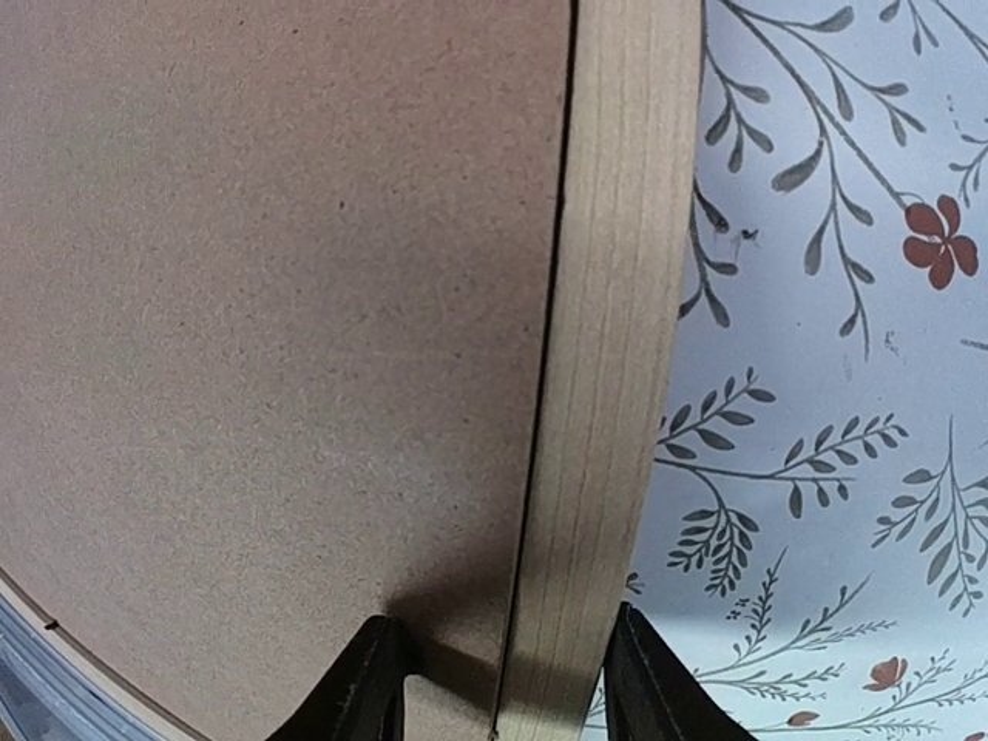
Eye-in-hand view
For the fingers to line up with the wood strip near (x=636, y=65), the hand should shift 2.0cm right.
In the gripper's frame, the wood strip near (x=636, y=65) sits relative to its pointing line, up or down, at 9.9cm up.
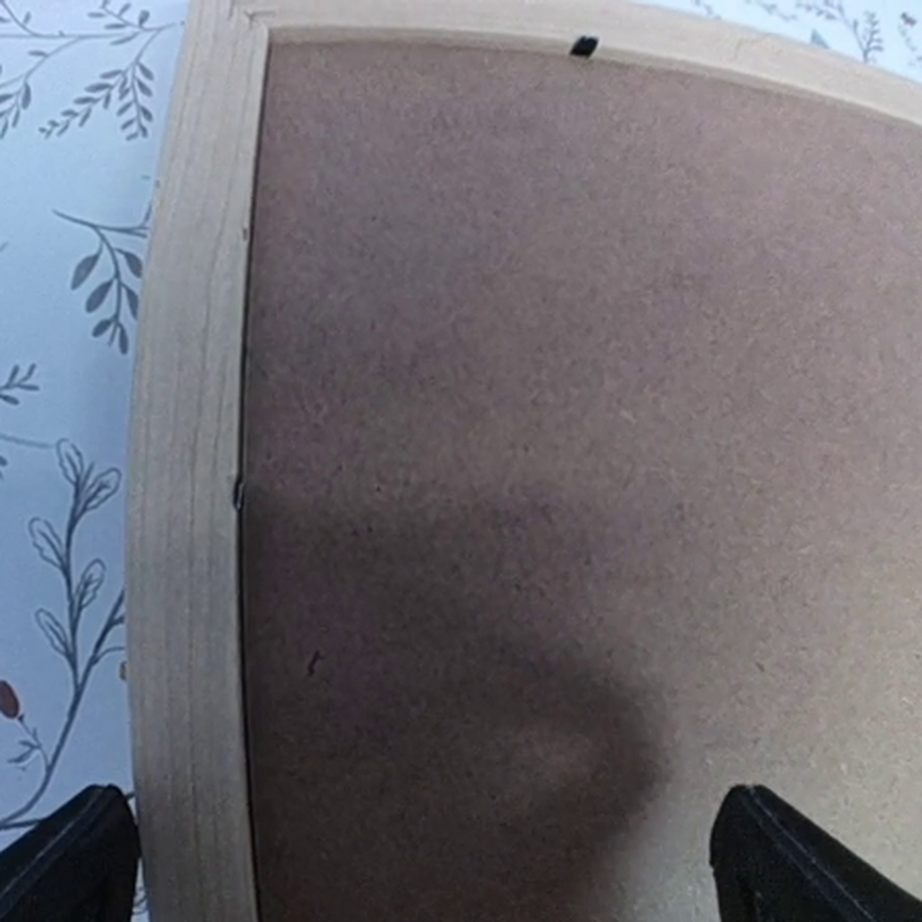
For the fingers to line up with the brown backing board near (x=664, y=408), the hand should shift 4.5cm right.
In the gripper's frame, the wood strip near (x=181, y=548) sits relative to its pointing line, up or down, at 3.3cm up.
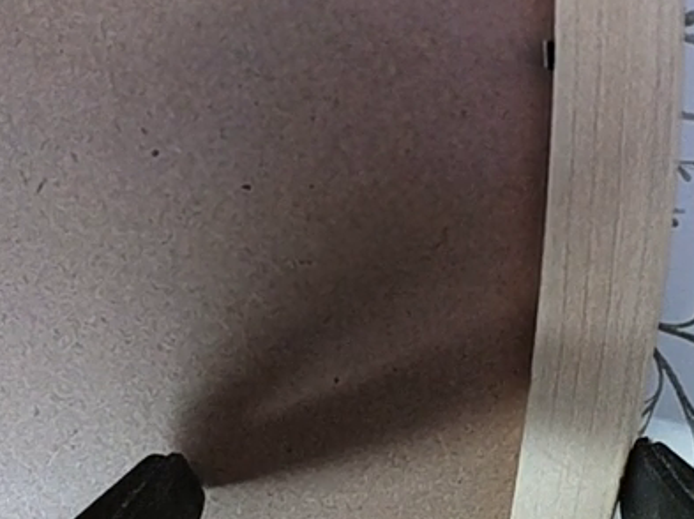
For the fingers to line up with the wood strip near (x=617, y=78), the hand should shift 3.4cm right.
In the gripper's frame, the wood strip sits relative to its pointing line, up or down, at 6.3cm up.
